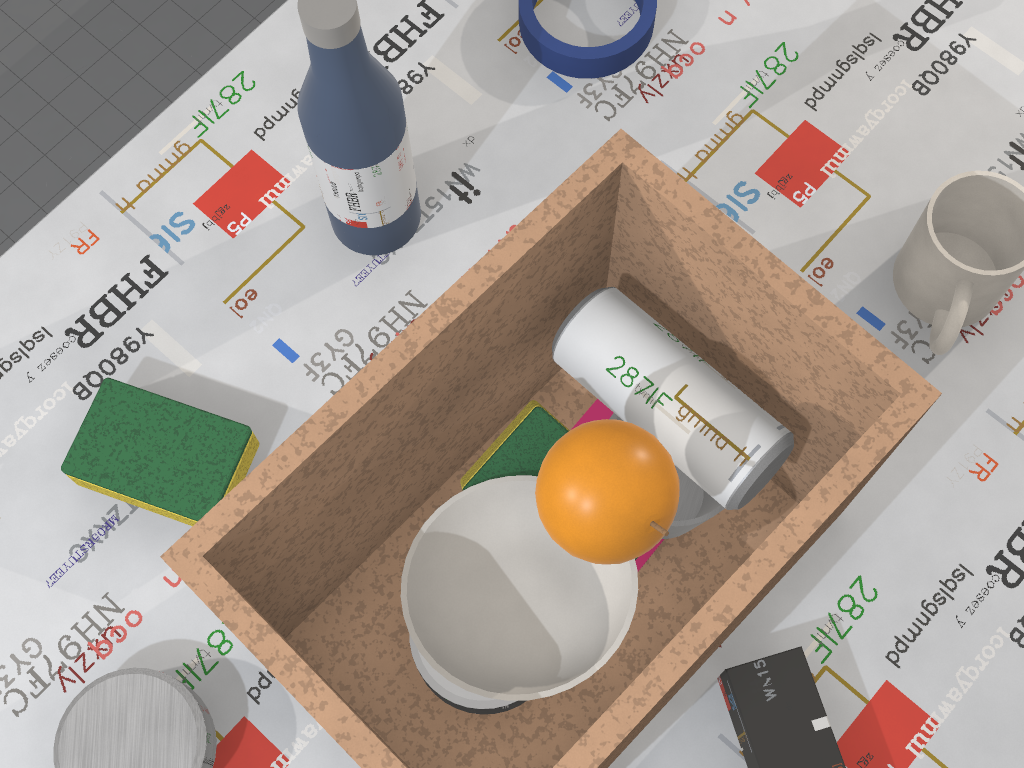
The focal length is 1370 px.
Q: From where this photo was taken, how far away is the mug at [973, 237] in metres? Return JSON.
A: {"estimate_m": 0.888}
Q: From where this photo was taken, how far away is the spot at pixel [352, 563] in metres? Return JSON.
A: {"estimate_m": 0.808}
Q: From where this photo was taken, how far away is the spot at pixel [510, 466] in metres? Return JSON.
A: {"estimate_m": 0.705}
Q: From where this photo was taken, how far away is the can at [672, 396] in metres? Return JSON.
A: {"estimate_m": 0.715}
